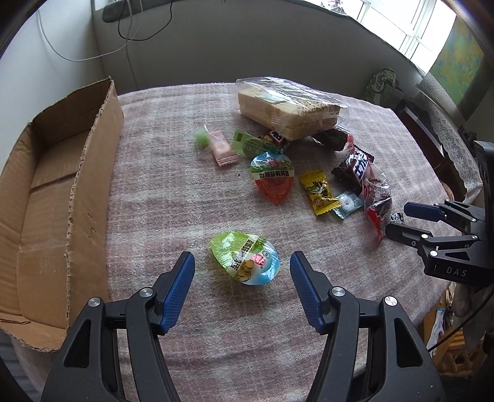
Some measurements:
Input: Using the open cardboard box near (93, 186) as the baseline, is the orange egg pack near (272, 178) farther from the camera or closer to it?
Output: farther
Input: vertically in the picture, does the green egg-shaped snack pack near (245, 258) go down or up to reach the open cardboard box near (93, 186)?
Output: up
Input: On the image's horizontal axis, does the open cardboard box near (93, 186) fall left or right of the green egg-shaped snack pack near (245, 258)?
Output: left
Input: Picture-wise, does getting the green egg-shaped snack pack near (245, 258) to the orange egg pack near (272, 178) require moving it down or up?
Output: up
